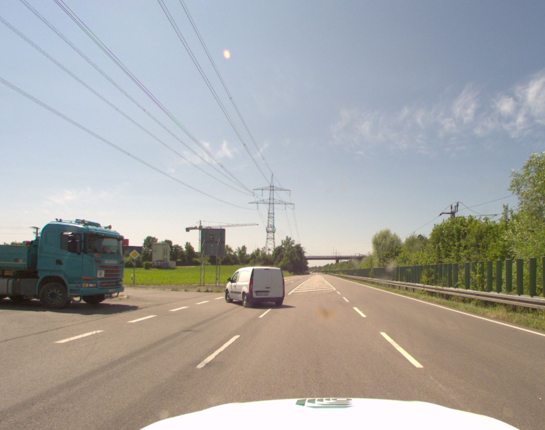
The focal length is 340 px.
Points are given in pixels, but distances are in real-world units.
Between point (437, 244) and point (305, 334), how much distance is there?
19357mm

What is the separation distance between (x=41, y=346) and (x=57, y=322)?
3.91 metres

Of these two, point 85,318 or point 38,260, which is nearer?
point 85,318

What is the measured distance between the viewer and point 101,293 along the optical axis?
14560 millimetres

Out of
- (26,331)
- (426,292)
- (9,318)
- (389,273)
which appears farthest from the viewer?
(389,273)

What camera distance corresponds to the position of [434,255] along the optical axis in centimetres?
2431

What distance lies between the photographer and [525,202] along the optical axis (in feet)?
47.5

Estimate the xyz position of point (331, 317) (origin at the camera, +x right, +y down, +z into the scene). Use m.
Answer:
(1.99, 3.32, 10.86)

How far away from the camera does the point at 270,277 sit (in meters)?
14.7

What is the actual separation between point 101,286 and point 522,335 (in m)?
14.7

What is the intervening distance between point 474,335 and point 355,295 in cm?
1356

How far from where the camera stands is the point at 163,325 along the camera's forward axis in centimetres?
1026

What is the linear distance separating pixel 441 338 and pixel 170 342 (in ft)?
19.8

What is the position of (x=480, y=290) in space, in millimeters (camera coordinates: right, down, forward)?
(8421, 2973, 12606)

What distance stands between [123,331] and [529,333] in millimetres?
10165

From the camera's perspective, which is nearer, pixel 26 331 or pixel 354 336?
pixel 354 336

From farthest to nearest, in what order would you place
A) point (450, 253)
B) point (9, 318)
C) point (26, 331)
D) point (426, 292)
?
point (450, 253), point (426, 292), point (9, 318), point (26, 331)

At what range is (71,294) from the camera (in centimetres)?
1408

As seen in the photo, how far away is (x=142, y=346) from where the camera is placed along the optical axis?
7100mm

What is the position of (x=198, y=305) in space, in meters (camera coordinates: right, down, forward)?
(-3.26, 4.12, 15.88)

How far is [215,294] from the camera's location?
911 inches

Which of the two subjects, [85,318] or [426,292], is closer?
[85,318]

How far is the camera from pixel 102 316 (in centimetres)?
1248
